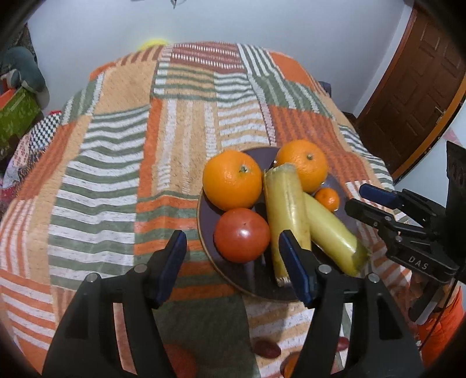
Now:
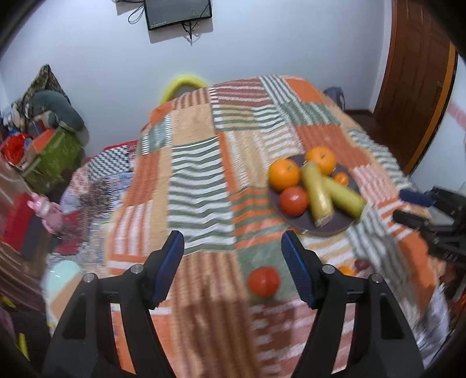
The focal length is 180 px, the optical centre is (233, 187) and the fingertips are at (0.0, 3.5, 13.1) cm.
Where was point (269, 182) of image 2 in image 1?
[203, 189]
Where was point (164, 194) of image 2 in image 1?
[55, 187]
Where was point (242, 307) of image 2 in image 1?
out of view
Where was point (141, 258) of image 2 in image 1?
[24, 281]
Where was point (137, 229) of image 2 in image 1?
[17, 241]
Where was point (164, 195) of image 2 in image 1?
[54, 189]
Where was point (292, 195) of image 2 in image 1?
[242, 226]
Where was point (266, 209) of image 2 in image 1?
[190, 239]
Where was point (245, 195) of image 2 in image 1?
[159, 207]
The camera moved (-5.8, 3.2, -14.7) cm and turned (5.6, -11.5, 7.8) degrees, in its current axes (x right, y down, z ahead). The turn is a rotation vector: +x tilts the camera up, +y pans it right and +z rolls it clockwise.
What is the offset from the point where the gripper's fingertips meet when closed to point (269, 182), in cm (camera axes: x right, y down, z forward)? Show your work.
Match in image 1: (203, 189)
Lens distortion: small
Without the rotation = (203, 189) rotated by (-5.6, 11.5, -7.8) degrees = (241, 208)
Parallax in x = 241 - 269 = -28 px
Pixels from centre = 241 - 233 = 8 px
Depth = (focal length · move right - pixels from centre · move ahead) / parallax = (180 · (-5.8) - 8 · (-14.7)) / (-28) = (-1044 - (-117.6)) / (-28) = -926.4 / (-28) = 33.1 cm
Right of the camera = (x - centre x) · depth / focal length = (269 - 233) · 33.1 / 180 = 6.6 cm
Down from the camera = (y - centre y) · depth / focal length = (182 - 187) · 33.1 / 180 = -0.9 cm
From the fingertips = (right, down, depth) - fingertips = (6.6, -0.9, 33.1) - (0.0, 3.5, 13.1) = (6.6, -4.4, 20.0) cm
Between the fingers? no
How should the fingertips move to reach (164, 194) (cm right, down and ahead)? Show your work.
Match in image 1: (55, 187)
Lens distortion: too large to triangulate
Depth by eye ≈ 32.7 cm
Right of the camera ≈ -13.2 cm
Down from the camera ≈ 1.2 cm
From the fingertips = (right, down, depth) - fingertips = (-13.2, 1.2, 32.7) - (0.0, 3.5, 13.1) = (-13.2, -2.3, 19.6) cm
Between the fingers? no
